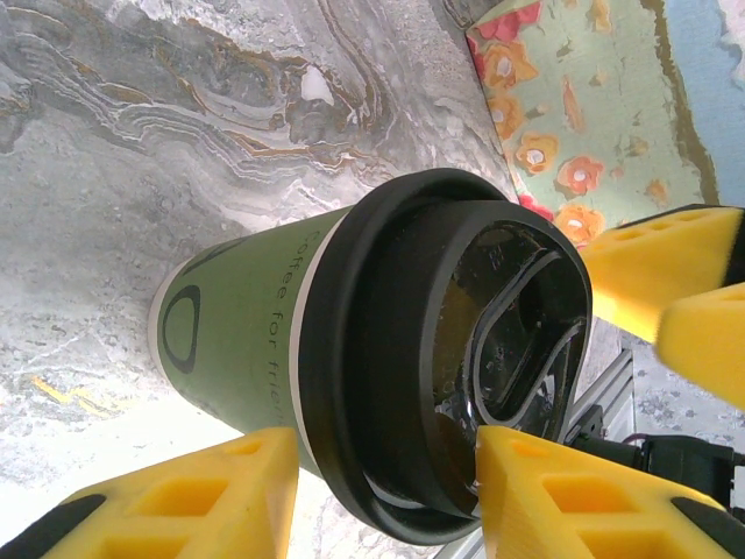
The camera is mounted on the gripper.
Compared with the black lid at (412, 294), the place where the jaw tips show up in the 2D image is lower.
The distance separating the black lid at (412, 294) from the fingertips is 0.03 meters.
